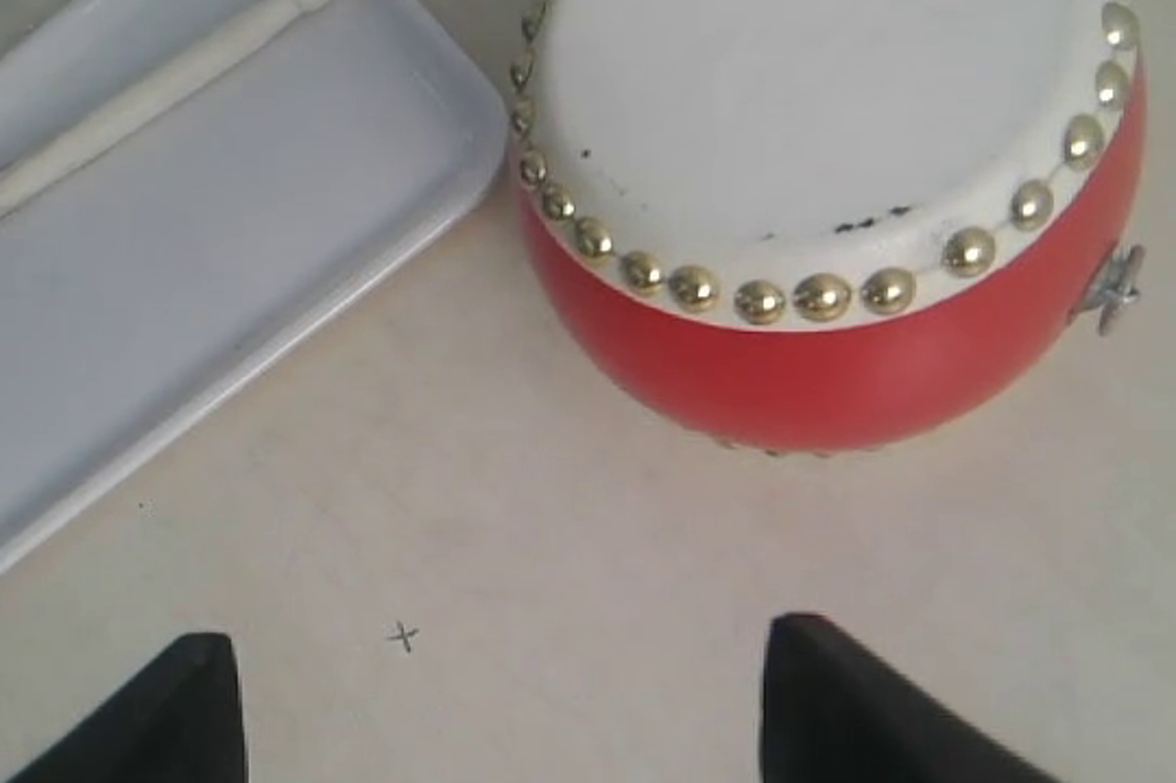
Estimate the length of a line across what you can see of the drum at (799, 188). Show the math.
Real span ≈ 12.3 cm
Edges: (520, 188), (1135, 188)
Span in pixels = 1135 − 520 = 615 px
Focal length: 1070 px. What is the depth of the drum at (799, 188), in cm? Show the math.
Distance from the camera = focal length × real span ÷ span in pixels = 1070 × 12.3 ÷ 615 = 21.4 cm
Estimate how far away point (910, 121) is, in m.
0.198
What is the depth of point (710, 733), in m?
0.273
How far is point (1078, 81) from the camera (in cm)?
19.5
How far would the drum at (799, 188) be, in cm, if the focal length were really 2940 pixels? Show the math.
Distance from the camera = focal length × real span ÷ span in pixels = 2940 × 12.3 ÷ 615 = 58.8 cm
